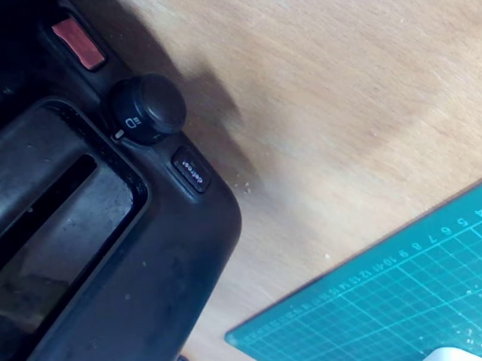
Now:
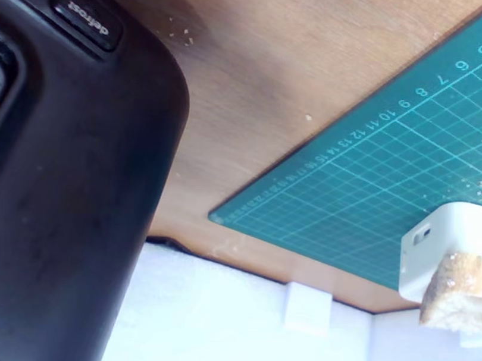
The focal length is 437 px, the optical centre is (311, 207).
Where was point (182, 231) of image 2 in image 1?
[197, 349]
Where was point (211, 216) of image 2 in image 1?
[228, 336]
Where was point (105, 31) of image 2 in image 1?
[200, 180]
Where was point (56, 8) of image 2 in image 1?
[174, 163]
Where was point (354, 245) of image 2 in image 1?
out of view
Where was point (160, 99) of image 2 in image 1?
[224, 228]
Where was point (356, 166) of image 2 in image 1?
[362, 302]
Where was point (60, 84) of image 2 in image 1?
[167, 210]
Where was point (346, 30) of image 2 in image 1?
[362, 196]
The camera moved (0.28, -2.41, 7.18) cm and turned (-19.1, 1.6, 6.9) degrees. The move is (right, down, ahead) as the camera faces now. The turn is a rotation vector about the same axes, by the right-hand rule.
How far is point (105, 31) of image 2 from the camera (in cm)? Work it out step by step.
In image 1: (200, 180)
Lens distortion: small
Corrected for the turn = (200, 180) rotated by (19.1, -1.6, -6.9) degrees = (166, 40)
Parallax in x = 166 - 105 = 61 px
Pixels from centre = 166 - 311 = -145 px
Depth = (focal length · move right - pixels from centre · move ahead) / parallax = (437 · 0.28 - (-145) · 7.18) / 61 = (122.36 - (-1041.1)) / 61 = 1163.46 / 61 = 19.1 cm
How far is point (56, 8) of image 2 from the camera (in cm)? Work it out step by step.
In image 1: (174, 163)
Lens distortion: small
Corrected for the turn = (174, 163) rotated by (19.1, -1.6, -6.9) degrees = (133, 24)
Parallax in x = 133 - 56 = 77 px
Pixels from centre = 133 - 311 = -178 px
Depth = (focal length · move right - pixels from centre · move ahead) / parallax = (437 · 0.28 - (-178) · 7.18) / 77 = (122.36 - (-1278.04)) / 77 = 1400.4 / 77 = 18.2 cm
